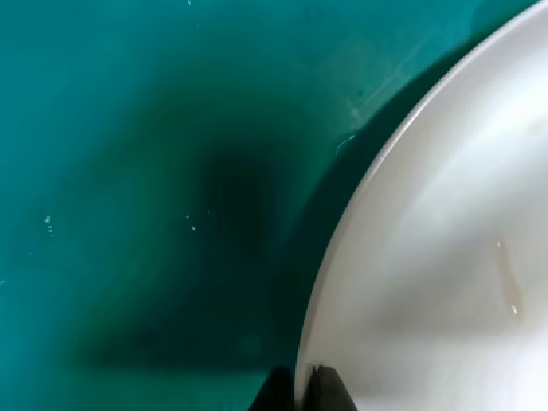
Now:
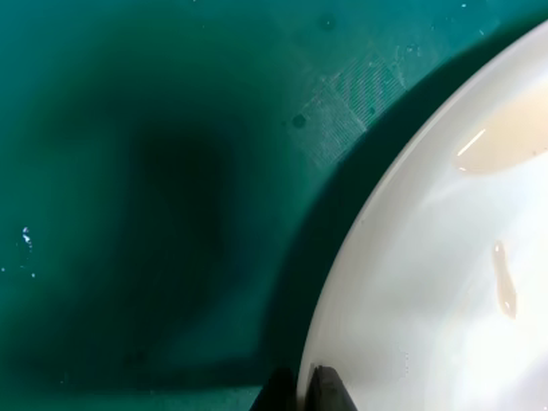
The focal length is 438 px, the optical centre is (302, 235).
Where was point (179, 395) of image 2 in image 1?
[185, 371]
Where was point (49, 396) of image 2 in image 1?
[69, 370]
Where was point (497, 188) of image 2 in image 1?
[486, 161]
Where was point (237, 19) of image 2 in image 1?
[223, 15]
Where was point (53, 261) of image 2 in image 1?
[68, 245]
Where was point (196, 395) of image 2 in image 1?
[201, 371]
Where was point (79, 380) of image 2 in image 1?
[95, 356]
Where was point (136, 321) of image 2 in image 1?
[143, 300]
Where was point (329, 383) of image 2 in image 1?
on the gripper
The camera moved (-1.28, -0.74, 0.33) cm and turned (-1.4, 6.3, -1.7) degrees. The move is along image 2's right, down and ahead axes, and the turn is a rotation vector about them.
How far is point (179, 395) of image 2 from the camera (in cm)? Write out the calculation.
In image 1: (185, 371)
Lens distortion: small
With the camera's turn undone = (185, 371) rotated by (1.4, -6.3, 1.7) degrees = (129, 360)
Shift in x = 129 − 179 = -50 px
Pixels from centre = 129 − 302 = -173 px
Depth = (focal length × move right − pixels from centre × move ahead) / shift = (438 × (-1.28) − (-173) × 0.33) / (-50) = (-560.64 − (-57.09)) / (-50) = -503.55 / (-50) = 10.1 cm
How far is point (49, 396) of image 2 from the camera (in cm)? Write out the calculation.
In image 1: (69, 370)
Lens distortion: small
With the camera's turn undone = (69, 370) rotated by (1.4, -6.3, 1.7) degrees = (1, 359)
Shift in x = 1 − 49 = -48 px
Pixels from centre = 1 − 302 = -301 px
Depth = (focal length × move right − pixels from centre × move ahead) / shift = (438 × (-1.28) − (-301) × 0.33) / (-48) = (-560.64 − (-99.33)) / (-48) = -461.31 / (-48) = 9.6 cm
